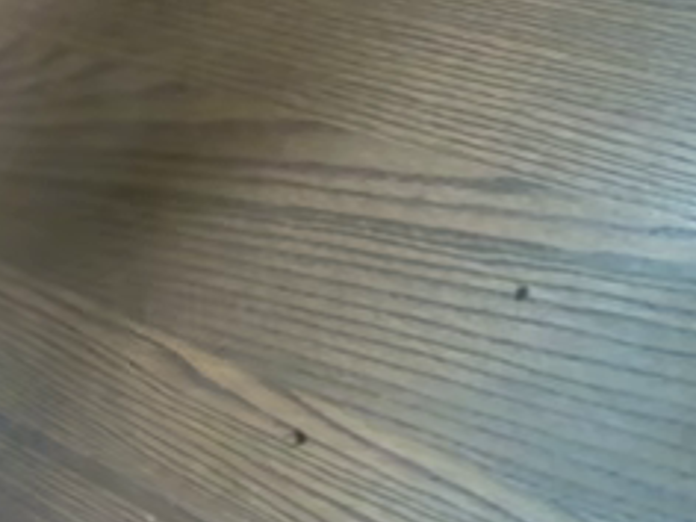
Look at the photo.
depth of the spot at (110,325) (millimeters): 496
depth of the spot at (193,222) (millimeters): 473
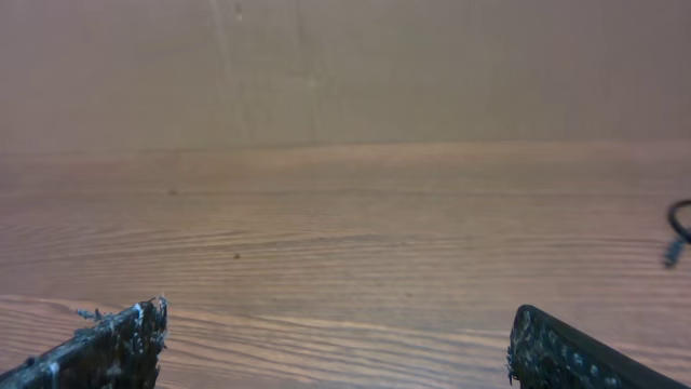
depth of the spot at (24,63) (millimeters): 660
depth of the spot at (209,205) (millimeters): 486
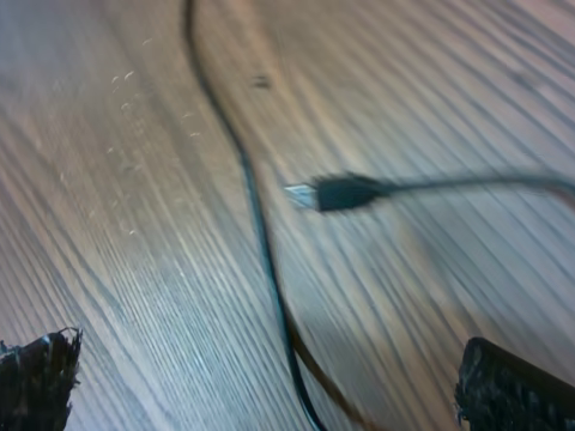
depth of the spot at (234,50) (millimeters): 217
depth of the spot at (126,86) (millimeters): 239
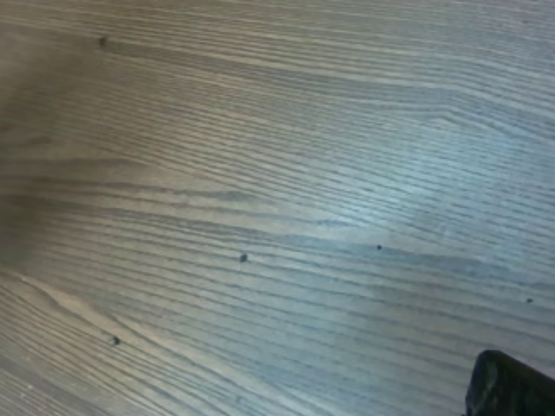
depth of the spot at (398,266) (millimeters): 372
depth of the spot at (447,376) (millimeters): 361
